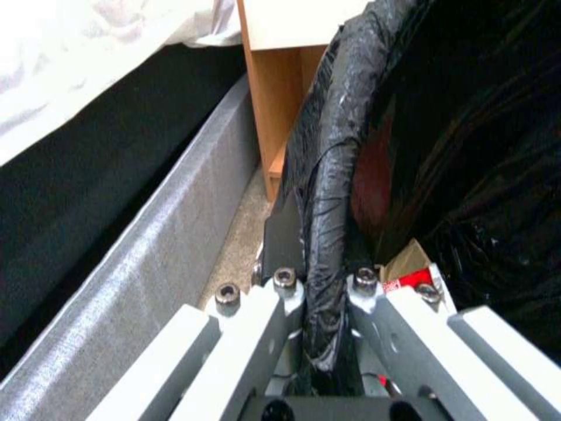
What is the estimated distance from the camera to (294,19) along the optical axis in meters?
0.49

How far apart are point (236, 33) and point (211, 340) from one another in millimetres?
607

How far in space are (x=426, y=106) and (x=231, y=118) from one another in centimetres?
51.2

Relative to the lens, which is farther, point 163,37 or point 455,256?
point 163,37

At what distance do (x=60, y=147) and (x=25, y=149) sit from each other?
0.04 m

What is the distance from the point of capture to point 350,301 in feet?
0.31

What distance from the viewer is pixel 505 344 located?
0.224ft

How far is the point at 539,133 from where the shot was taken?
18.4cm

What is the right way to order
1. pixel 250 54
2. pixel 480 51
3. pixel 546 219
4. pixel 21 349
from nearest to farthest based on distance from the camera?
1. pixel 480 51
2. pixel 546 219
3. pixel 21 349
4. pixel 250 54

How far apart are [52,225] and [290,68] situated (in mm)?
606

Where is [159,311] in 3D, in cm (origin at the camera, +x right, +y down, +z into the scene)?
(-18.4, 11.6, 43.5)

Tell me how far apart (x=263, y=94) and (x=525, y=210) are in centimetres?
50.2

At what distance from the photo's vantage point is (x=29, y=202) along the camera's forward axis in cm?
31.0

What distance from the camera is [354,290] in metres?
0.10

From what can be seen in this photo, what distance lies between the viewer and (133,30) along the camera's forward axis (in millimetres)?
363

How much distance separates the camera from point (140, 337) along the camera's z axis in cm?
40.2

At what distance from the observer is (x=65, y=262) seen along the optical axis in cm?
35.3

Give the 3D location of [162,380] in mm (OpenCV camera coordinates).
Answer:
(-27, 29, 65)

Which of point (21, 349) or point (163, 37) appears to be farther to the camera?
point (163, 37)

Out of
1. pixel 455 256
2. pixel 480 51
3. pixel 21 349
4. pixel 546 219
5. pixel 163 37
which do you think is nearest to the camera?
pixel 480 51

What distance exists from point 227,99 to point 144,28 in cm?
31.2

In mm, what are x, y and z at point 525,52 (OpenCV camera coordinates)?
(134, -65, 155)

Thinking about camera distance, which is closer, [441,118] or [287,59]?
[441,118]
